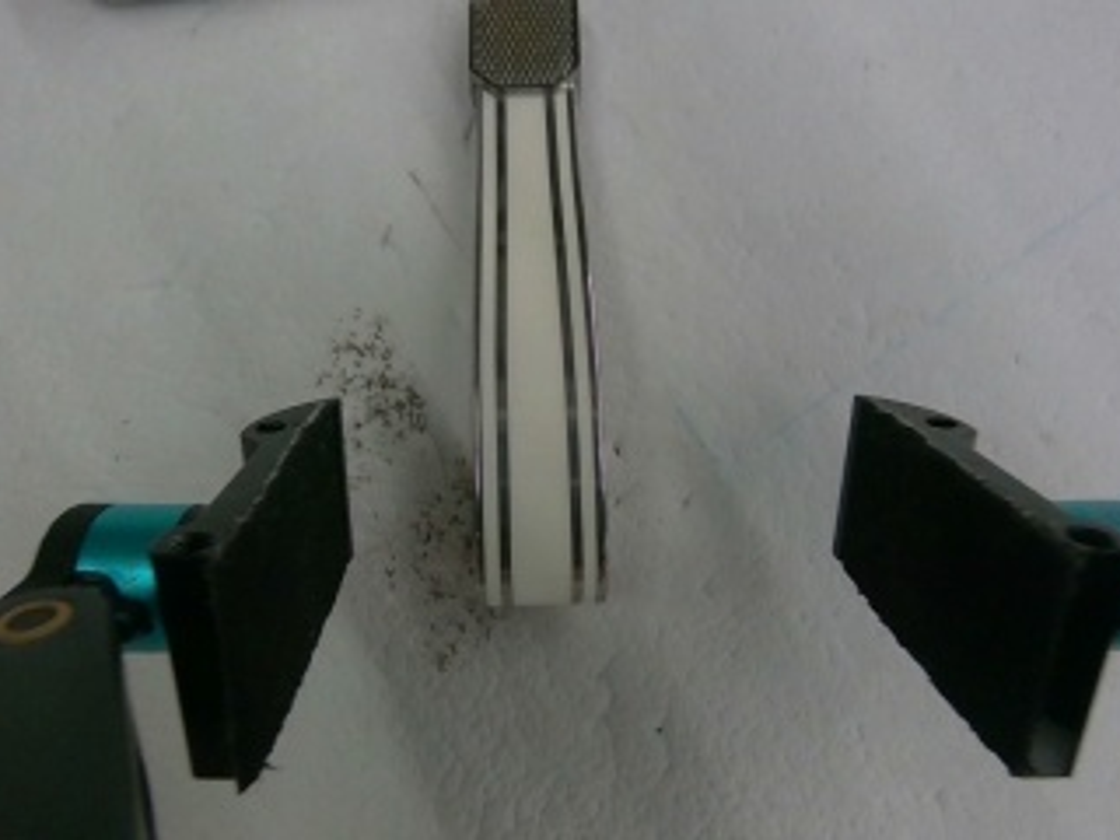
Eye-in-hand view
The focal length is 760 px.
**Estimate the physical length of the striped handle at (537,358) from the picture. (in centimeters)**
7.2 centimeters.

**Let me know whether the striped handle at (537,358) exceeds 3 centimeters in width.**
No.

